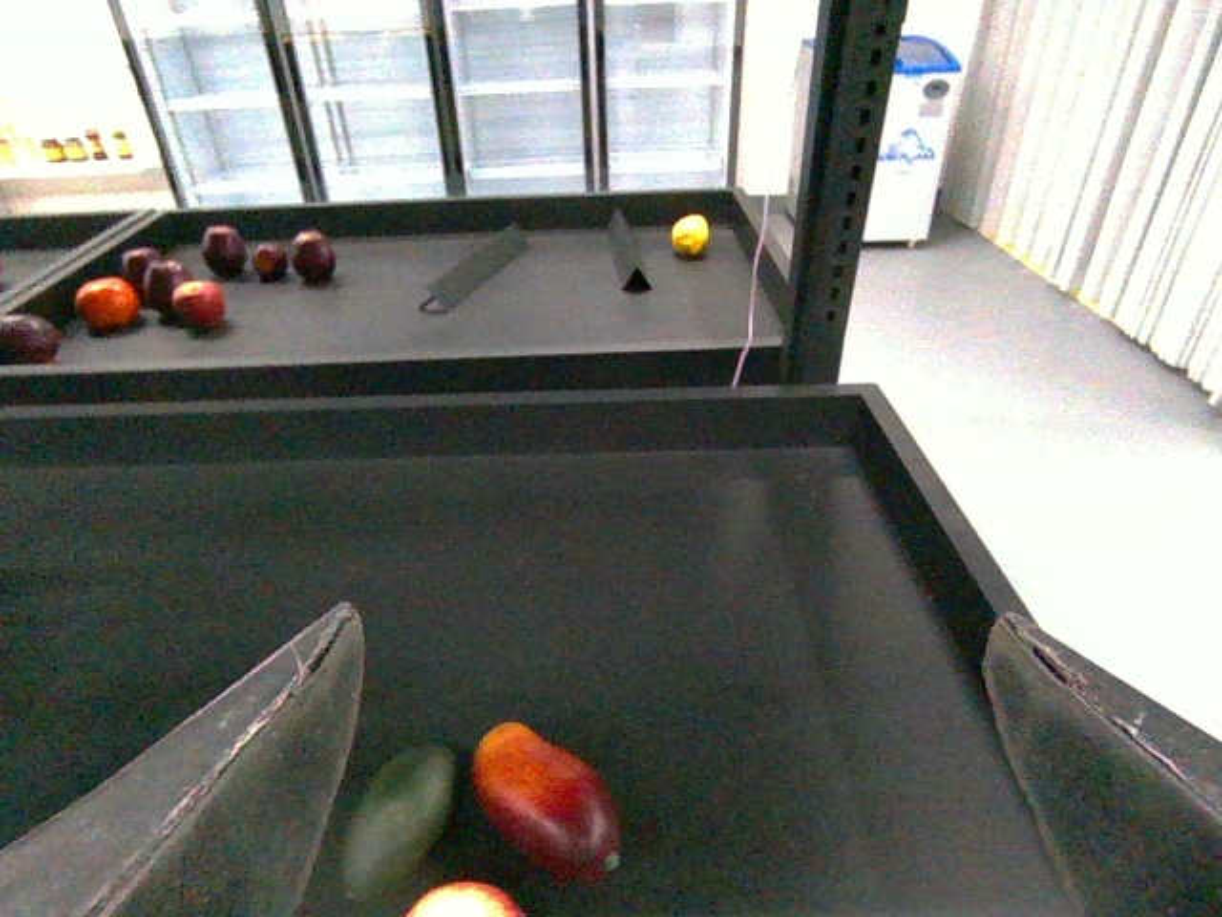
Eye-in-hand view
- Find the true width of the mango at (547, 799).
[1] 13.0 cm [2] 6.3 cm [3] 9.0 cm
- [2] 6.3 cm
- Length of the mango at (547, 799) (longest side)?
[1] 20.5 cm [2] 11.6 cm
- [2] 11.6 cm
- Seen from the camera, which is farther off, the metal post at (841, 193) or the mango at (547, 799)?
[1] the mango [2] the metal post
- [2] the metal post
